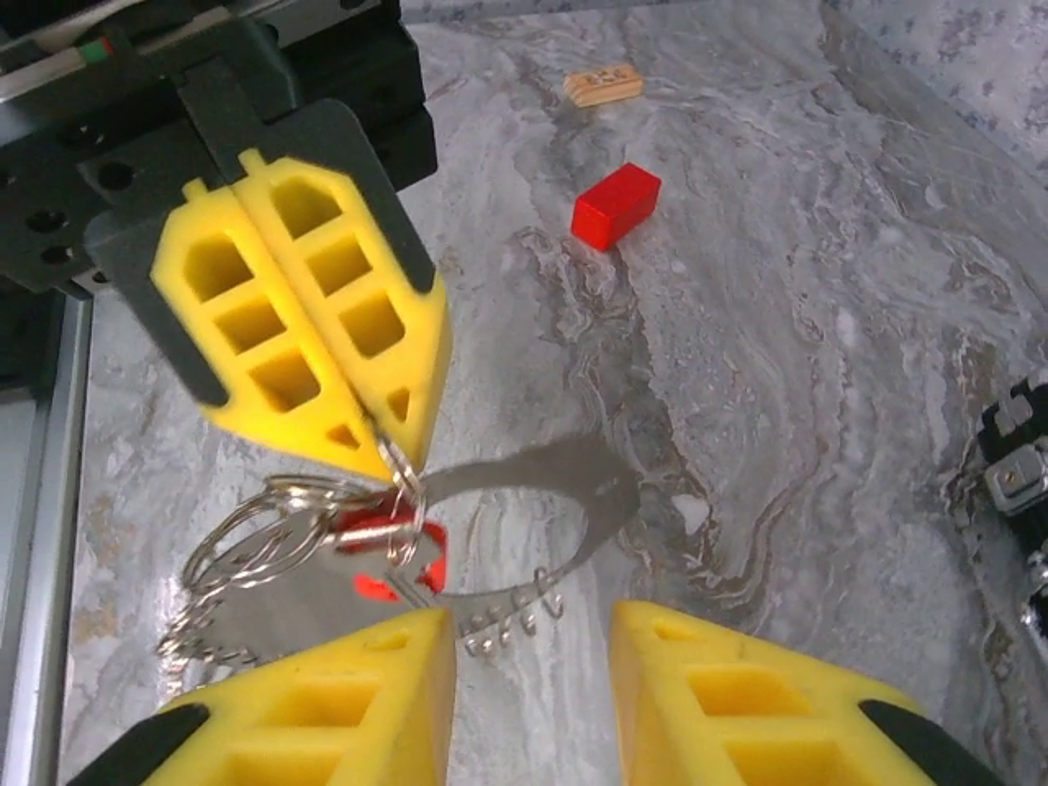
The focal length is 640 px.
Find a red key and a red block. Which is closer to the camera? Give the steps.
Red key: pixel (369, 588), depth ≈ 12.2 cm
Red block: pixel (624, 197), depth ≈ 42.4 cm
Depths: 12.2 < 42.4
Answer: red key
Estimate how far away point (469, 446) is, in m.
0.342
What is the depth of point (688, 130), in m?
0.526
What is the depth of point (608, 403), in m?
0.364
